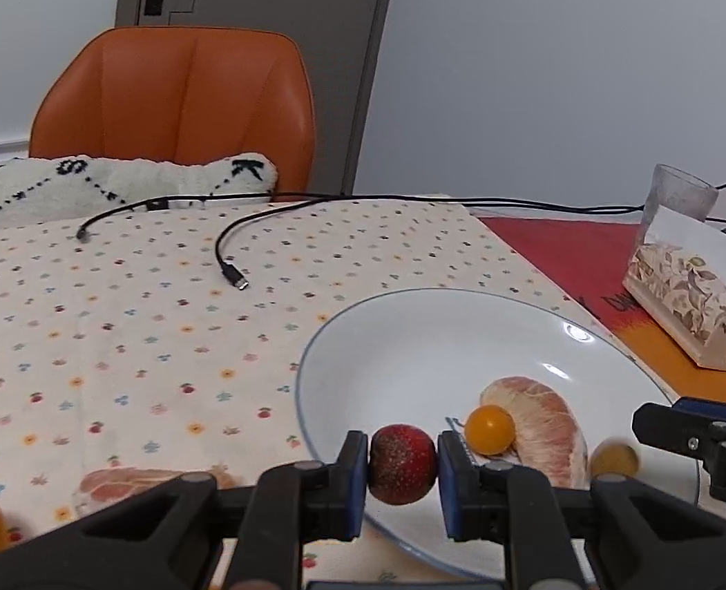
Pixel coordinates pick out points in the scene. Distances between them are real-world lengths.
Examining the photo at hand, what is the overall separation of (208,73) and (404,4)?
1.020 meters

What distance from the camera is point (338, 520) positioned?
9.8 centimetres

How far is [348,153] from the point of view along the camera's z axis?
1858 millimetres

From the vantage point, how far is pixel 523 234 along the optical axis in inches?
21.85

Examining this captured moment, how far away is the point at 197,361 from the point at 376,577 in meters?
0.160

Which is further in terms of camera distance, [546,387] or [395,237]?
[395,237]

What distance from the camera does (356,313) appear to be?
285 mm

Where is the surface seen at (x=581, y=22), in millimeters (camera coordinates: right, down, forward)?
(450, -591, 915)

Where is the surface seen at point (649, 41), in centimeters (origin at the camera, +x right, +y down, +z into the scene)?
(52.8, -49.1, 77.7)

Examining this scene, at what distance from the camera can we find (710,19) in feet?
2.134

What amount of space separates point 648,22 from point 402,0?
0.962 metres

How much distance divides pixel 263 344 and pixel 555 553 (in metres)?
0.260

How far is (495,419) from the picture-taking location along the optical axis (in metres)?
0.239

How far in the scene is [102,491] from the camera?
17.6 cm

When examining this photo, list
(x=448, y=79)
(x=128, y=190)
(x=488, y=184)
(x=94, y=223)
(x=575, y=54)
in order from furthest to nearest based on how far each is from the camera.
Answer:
1. (x=448, y=79)
2. (x=488, y=184)
3. (x=575, y=54)
4. (x=128, y=190)
5. (x=94, y=223)

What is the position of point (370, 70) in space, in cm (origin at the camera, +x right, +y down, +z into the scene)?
(1.5, -80.0, 170.8)

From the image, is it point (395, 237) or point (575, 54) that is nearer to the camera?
point (395, 237)

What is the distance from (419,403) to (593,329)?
0.189m

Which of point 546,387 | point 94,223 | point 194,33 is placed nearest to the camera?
point 546,387

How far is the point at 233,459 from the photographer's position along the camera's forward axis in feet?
0.753

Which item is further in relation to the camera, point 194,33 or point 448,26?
point 448,26

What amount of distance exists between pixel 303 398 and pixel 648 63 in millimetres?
936

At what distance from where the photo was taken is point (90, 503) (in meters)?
0.174
